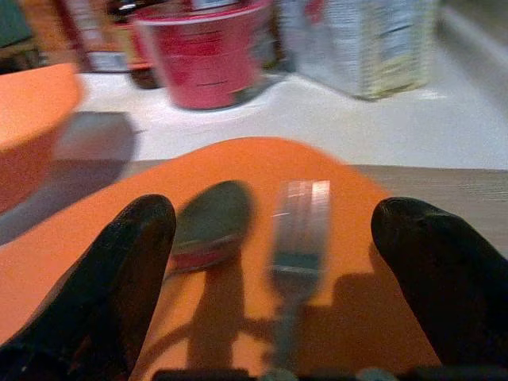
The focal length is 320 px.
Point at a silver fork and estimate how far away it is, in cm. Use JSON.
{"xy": [300, 217], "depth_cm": 15.8}
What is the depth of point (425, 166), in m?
0.20
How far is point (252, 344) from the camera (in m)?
0.12
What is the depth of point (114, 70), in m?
0.42
